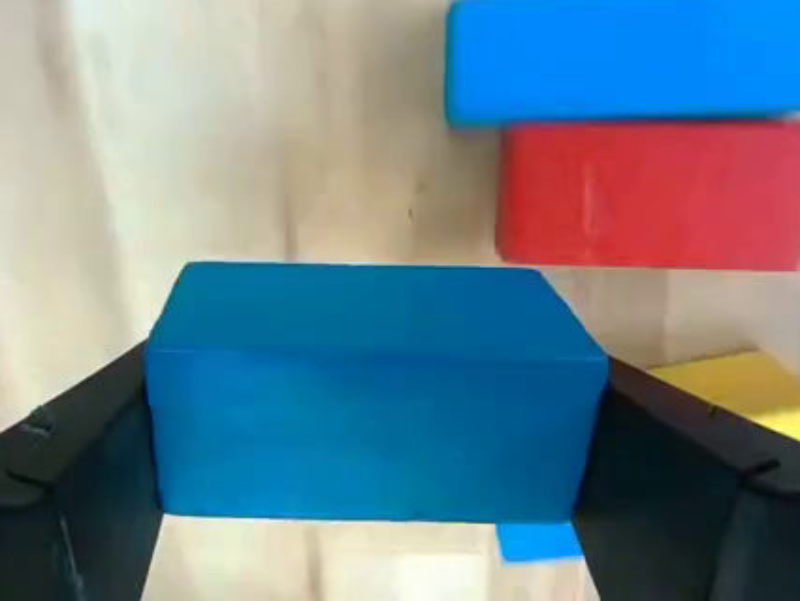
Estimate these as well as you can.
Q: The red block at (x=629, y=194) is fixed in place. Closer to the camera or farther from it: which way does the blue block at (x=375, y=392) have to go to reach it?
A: farther
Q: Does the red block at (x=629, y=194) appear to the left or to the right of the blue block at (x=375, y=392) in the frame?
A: right
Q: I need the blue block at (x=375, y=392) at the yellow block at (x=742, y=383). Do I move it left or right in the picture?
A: right
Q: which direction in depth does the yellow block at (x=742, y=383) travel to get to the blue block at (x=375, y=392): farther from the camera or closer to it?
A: closer
